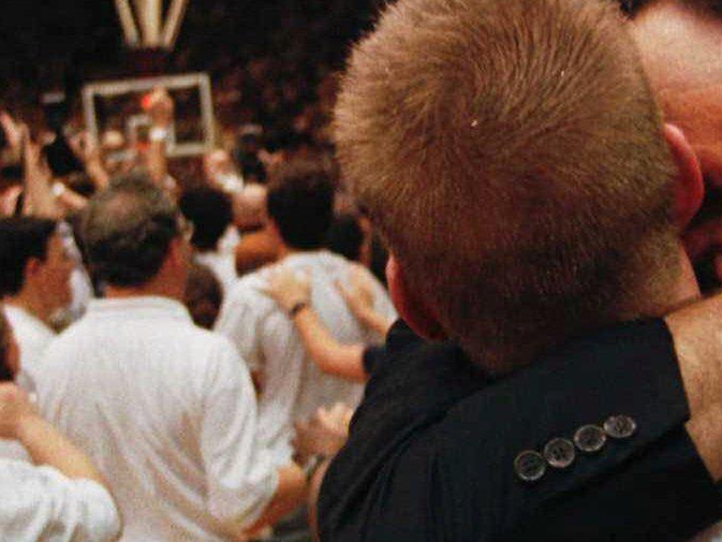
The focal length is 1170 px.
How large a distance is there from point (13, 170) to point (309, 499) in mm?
5599

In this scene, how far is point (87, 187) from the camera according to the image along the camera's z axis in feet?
19.1

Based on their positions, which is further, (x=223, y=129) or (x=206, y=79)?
(x=223, y=129)

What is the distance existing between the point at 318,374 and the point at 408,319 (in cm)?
298

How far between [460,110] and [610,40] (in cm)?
12

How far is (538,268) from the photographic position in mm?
797

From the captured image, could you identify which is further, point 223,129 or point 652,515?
point 223,129

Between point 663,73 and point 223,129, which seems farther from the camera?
point 223,129

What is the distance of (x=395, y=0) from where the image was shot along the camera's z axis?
0.87 m

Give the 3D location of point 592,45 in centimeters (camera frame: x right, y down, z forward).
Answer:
(15, -15, 79)

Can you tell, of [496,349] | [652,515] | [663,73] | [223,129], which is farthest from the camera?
[223,129]

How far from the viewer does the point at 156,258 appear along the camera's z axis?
308cm

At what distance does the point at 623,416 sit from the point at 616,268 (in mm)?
125

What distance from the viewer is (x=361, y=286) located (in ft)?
11.8

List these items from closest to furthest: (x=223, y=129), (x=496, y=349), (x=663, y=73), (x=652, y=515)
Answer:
(x=652, y=515), (x=496, y=349), (x=663, y=73), (x=223, y=129)

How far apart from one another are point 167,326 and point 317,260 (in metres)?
0.92

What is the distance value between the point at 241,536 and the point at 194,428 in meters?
0.30

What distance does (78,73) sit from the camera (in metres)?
15.8

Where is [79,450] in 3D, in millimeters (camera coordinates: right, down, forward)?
(-636, 409, 2644)

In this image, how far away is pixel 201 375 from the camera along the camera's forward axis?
9.73ft

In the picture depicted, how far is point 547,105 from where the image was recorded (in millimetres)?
768

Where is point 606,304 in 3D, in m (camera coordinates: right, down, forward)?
(0.17, 0.02, 0.83)

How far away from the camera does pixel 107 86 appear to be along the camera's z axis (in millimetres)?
7826
